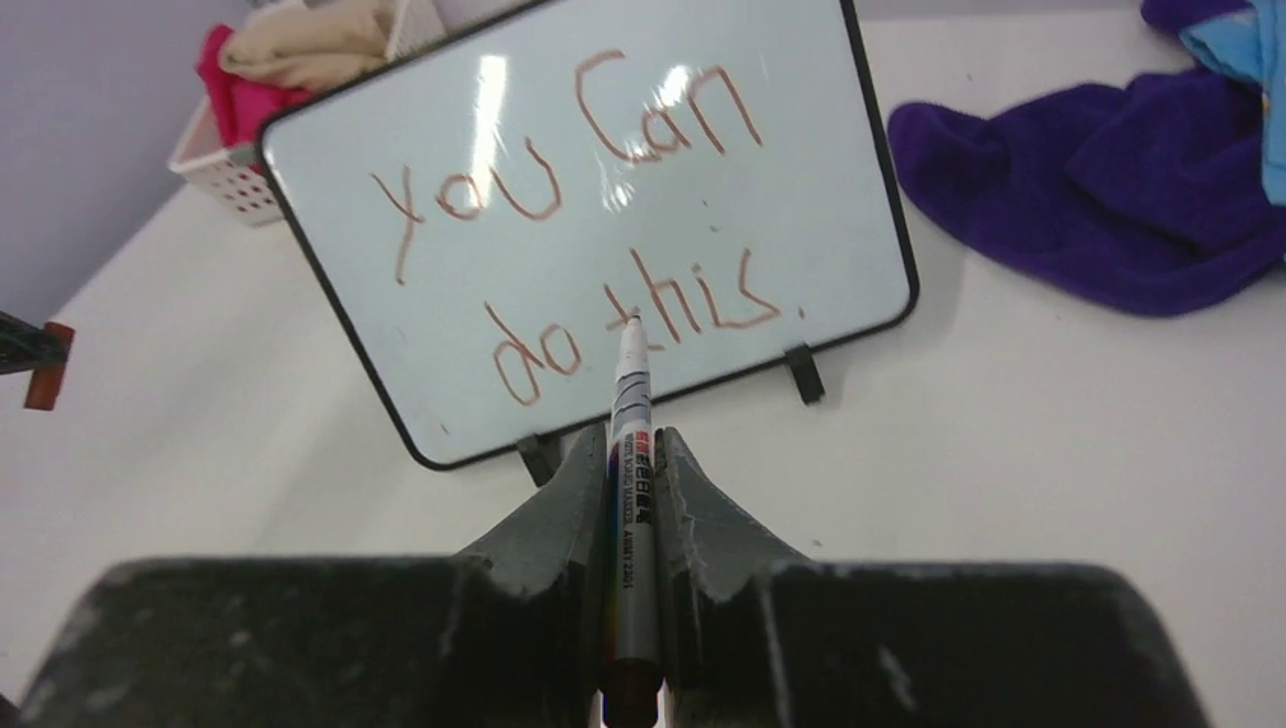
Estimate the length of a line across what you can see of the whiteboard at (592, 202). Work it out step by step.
Physical size ≈ 29.5 cm
Opposite edges: (327, 289), (876, 110)
Size in pixels = sqrt((876 - 327)^2 + (289 - 110)^2) = 577 px
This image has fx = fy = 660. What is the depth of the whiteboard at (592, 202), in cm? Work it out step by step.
Depth = focal length * physical size / size in pixels = 660 * 29.5 / 577 = 33.7 cm
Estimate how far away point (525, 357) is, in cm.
36.1
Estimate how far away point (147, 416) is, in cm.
51.8
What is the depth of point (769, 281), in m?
0.339
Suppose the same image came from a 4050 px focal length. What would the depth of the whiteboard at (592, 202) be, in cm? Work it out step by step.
Depth = focal length * physical size / size in pixels = 4050 * 29.5 / 577 = 207.1 cm
